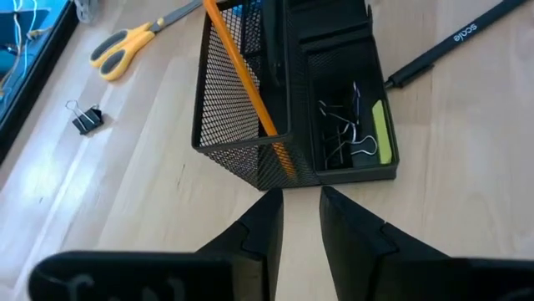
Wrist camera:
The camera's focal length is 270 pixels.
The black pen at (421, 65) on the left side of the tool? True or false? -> False
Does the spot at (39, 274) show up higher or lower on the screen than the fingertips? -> Lower
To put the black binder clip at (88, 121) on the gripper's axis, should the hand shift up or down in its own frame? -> down
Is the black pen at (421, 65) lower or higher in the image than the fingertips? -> Higher
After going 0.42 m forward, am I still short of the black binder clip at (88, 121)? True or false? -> False
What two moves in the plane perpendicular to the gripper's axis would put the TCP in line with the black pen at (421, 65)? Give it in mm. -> right 111 / up 48
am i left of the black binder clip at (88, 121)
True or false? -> False
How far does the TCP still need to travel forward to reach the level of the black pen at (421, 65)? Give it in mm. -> 129
